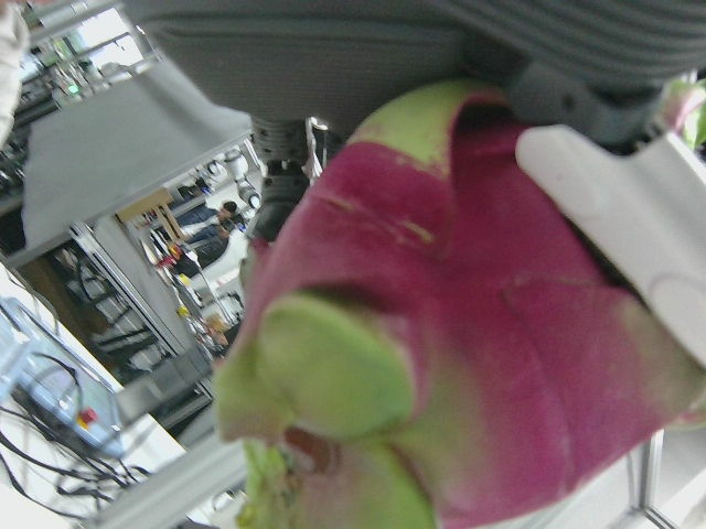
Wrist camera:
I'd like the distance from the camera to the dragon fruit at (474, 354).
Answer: approx. 8.5 cm
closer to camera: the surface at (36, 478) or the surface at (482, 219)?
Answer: the surface at (482, 219)
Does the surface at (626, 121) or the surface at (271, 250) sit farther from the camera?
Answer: the surface at (271, 250)
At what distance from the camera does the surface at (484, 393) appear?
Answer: approx. 8.4 cm
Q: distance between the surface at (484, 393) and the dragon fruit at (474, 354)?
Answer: approx. 0.7 cm
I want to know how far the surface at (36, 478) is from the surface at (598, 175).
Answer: approx. 80.3 cm
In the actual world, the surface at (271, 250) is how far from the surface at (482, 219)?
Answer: approx. 3.9 cm
